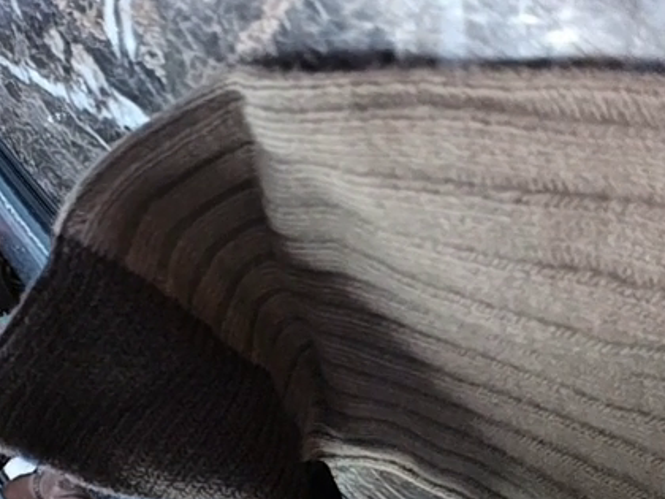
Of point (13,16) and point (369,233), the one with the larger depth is point (13,16).
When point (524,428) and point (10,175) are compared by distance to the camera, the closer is point (524,428).
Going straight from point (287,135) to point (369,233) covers 1.5 centimetres.
